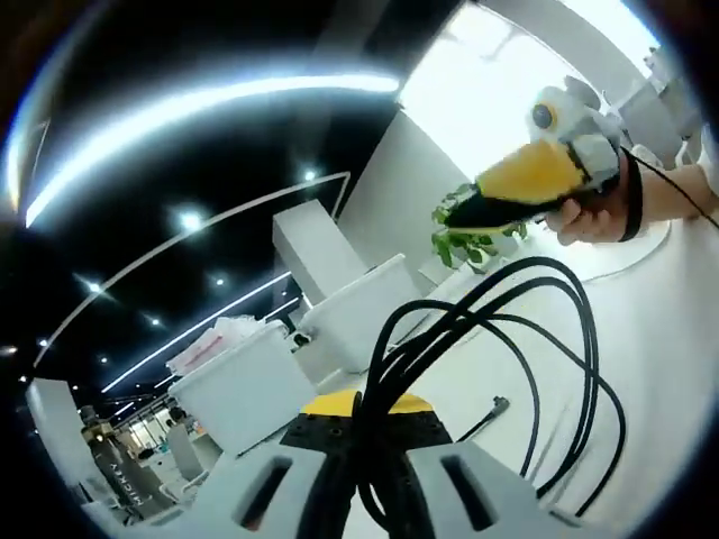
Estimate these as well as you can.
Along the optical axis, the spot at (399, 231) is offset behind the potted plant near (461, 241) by 108.8 inches.
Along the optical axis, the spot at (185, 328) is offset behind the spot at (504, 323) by 139.7 inches.
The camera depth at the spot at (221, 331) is 22.2 inches.
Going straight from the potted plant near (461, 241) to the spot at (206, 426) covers 42.0 inches.
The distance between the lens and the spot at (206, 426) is 17.8 inches.
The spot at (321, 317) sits 26.1 inches from the camera.
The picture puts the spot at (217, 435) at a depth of 18.0 inches.
